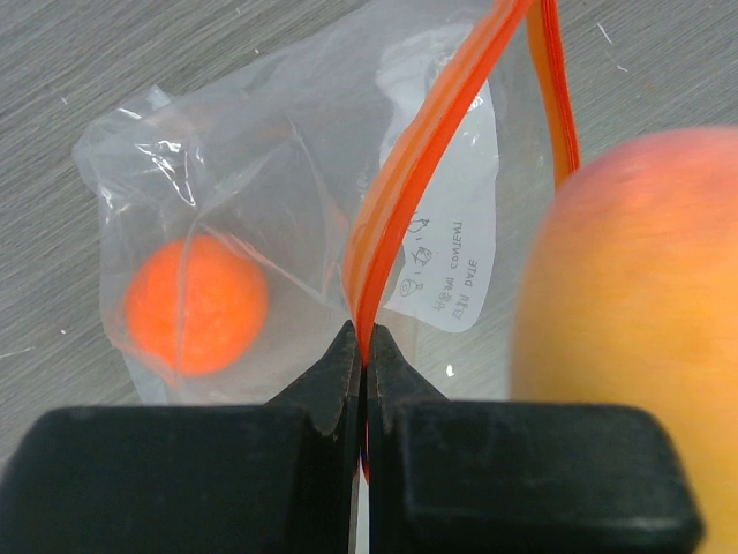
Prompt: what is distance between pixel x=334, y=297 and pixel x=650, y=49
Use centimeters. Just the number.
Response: 28

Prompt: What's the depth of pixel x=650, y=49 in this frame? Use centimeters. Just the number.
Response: 31

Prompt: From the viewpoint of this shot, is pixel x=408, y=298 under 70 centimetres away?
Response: yes

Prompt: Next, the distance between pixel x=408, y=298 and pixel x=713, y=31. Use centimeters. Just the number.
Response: 28

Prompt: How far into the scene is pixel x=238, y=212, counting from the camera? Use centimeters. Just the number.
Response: 32

